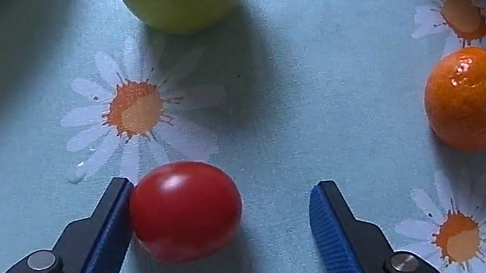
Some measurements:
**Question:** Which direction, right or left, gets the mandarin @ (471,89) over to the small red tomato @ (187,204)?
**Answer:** left

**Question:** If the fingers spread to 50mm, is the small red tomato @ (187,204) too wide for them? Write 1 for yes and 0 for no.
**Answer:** 0

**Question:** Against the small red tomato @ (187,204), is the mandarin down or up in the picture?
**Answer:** up

